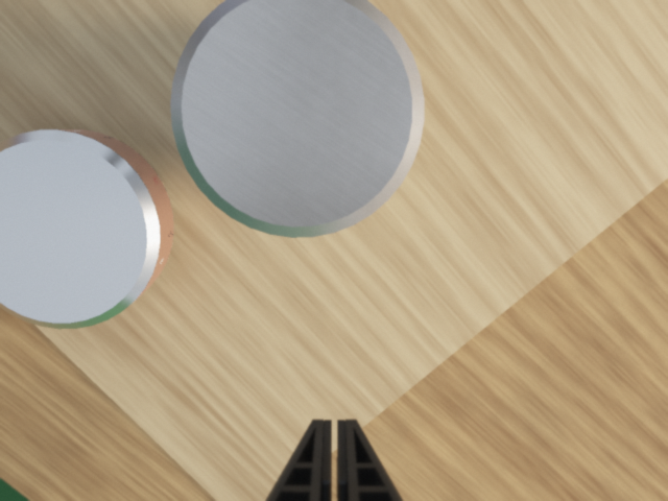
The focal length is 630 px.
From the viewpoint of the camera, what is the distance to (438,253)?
0.988 ft

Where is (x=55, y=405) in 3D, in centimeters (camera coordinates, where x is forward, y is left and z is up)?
(31.4, 13.9, -7.7)

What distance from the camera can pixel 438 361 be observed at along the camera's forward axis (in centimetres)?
31.2

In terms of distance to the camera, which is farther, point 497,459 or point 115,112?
point 497,459

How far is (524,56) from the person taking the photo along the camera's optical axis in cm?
28.4

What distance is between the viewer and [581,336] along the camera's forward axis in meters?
0.313

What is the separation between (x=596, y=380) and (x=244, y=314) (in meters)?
0.180

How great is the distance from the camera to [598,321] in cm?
31.2

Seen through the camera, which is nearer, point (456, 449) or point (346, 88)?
point (346, 88)

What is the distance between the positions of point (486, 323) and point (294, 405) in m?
0.104

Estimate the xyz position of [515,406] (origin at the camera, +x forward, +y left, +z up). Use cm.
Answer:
(32.0, -9.2, -7.9)

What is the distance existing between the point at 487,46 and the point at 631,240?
11.7 cm

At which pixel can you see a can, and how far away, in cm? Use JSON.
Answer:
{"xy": [297, 113], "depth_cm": 17.9}

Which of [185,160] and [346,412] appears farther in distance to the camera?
[346,412]

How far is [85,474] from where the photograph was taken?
0.322m

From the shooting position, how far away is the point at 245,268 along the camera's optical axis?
30.0 centimetres

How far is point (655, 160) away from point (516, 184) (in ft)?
0.218

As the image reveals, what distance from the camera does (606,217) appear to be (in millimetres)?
299
